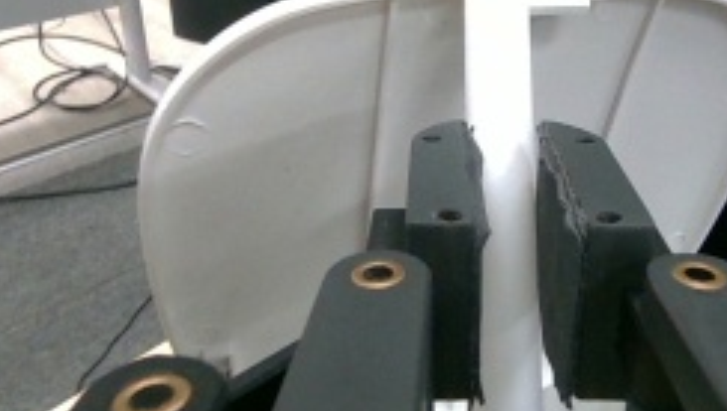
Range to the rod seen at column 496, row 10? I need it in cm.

~11.5 cm.

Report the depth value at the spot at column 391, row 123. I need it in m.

~0.145 m.

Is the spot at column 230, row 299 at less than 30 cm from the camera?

Yes.

